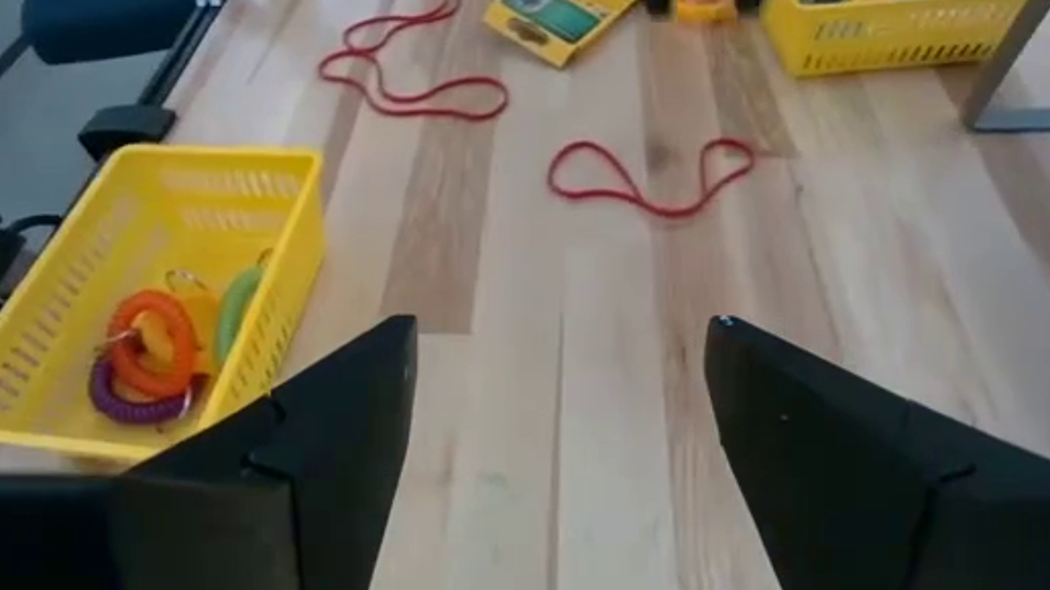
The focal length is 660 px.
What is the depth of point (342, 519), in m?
0.072
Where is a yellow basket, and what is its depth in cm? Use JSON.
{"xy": [188, 208], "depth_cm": 35.0}
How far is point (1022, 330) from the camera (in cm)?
28.5
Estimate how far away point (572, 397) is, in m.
0.286
